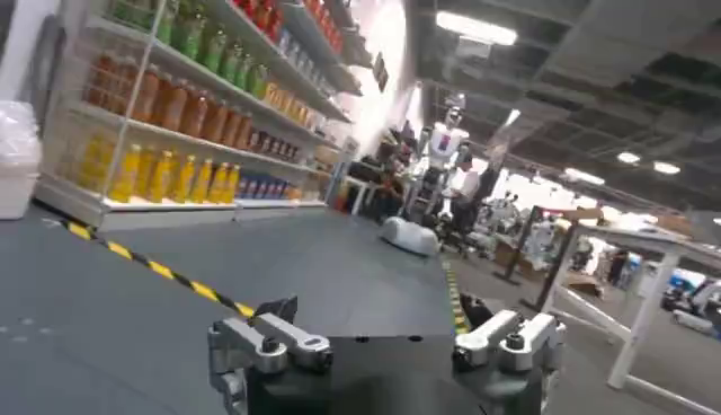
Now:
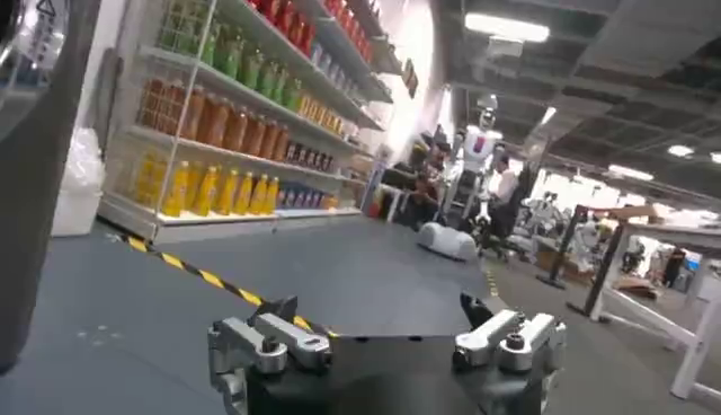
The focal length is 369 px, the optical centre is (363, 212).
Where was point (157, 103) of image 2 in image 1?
[105, 80]
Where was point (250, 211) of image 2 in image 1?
[208, 199]
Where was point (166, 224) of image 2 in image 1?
[112, 210]
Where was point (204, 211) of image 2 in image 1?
[157, 197]
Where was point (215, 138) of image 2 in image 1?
[171, 121]
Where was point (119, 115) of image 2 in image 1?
[62, 91]
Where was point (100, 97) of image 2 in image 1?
[39, 69]
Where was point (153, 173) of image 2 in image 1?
[100, 155]
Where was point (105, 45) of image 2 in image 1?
[45, 12]
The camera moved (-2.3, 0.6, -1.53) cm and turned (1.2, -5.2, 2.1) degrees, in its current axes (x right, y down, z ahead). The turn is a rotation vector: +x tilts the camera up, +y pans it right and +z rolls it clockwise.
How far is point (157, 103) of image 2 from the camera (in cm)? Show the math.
In image 1: (105, 80)
Lens distortion: small
Without the rotation = (105, 80) rotated by (-1.2, 5.2, -2.1) degrees = (149, 104)
Disparity in x = 149 - 157 = -8 px, too small to triangulate
Depth by eye ≈ 154.5 cm
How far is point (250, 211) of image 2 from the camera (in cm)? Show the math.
In image 1: (208, 199)
Lens distortion: small
Without the rotation = (208, 199) rotated by (-1.2, 5.2, -2.1) degrees = (246, 212)
Disparity in x = 246 - 250 = -4 px, too small to triangulate
Depth by eye ≈ 221.4 cm
